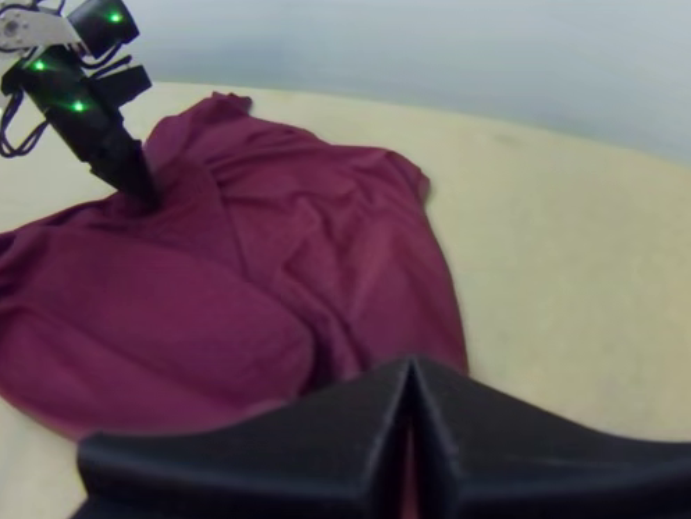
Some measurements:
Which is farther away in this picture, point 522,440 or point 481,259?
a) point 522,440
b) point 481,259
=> b)
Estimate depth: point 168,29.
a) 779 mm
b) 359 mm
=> a)
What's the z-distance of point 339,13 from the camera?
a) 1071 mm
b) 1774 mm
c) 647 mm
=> c)
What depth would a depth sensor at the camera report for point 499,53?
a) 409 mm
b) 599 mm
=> b)
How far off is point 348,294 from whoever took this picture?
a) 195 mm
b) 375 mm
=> b)
